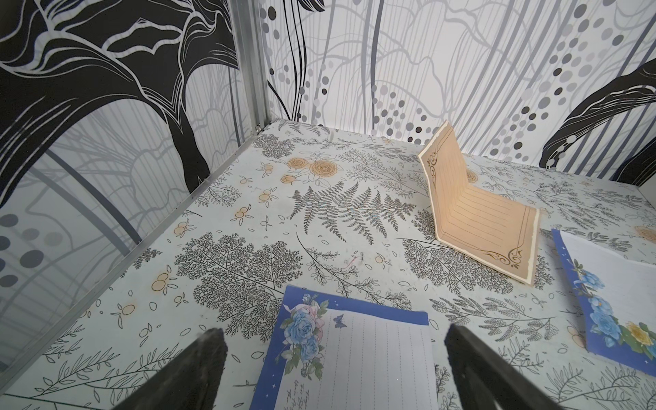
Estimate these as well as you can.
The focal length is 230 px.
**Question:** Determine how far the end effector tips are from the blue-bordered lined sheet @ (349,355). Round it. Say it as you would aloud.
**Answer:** Four inches

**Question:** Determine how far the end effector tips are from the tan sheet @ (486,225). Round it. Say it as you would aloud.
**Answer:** Ten inches

